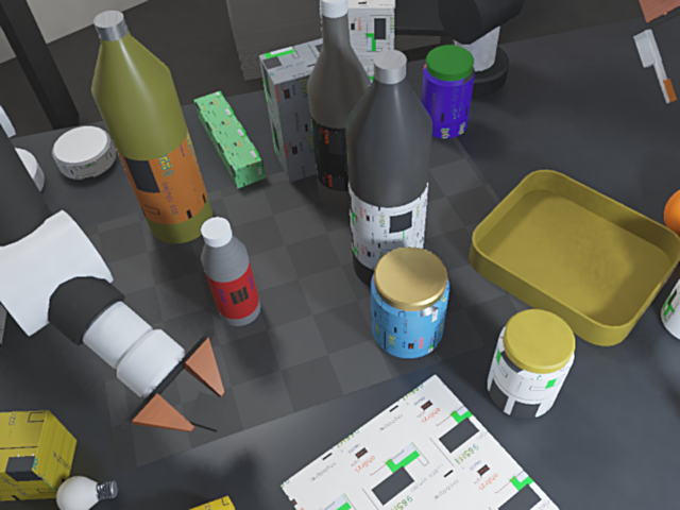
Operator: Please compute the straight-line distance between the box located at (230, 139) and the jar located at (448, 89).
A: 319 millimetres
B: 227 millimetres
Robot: A
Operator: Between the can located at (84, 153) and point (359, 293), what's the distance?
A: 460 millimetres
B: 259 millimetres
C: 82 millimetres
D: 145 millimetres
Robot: A
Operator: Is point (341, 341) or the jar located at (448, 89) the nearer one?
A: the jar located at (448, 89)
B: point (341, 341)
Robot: B
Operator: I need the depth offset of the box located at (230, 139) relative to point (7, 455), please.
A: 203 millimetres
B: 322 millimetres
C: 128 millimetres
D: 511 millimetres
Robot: B
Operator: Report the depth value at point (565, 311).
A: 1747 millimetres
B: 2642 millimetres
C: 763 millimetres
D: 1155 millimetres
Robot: C
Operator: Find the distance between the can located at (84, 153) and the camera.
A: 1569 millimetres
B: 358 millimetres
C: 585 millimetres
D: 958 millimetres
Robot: D
